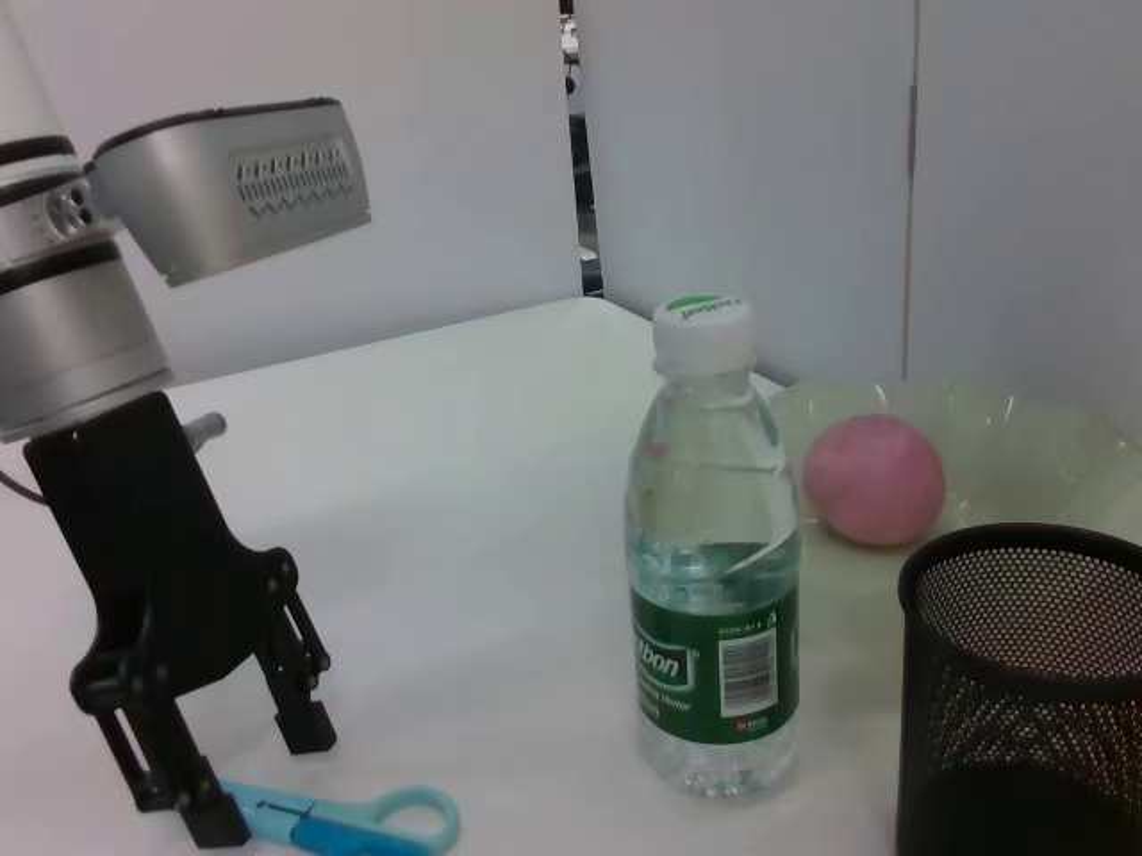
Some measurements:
- open gripper how much for the bottle near (711, 500)?
- 5.7 centimetres.
- The scissors near (323, 828) and the bottle near (711, 500): distance?
- 18.3 centimetres.
